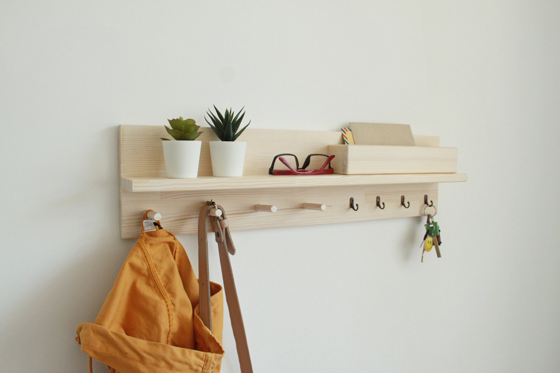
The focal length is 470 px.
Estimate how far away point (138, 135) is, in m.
0.845
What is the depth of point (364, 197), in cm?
105.9
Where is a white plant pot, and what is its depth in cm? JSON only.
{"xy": [182, 158], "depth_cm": 80.0}
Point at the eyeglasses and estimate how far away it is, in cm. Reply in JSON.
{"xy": [303, 168], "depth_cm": 96.1}
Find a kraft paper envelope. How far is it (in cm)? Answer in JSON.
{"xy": [382, 134], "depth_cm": 105.3}
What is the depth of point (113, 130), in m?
0.843
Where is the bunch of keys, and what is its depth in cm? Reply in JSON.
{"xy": [431, 237], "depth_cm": 113.7}
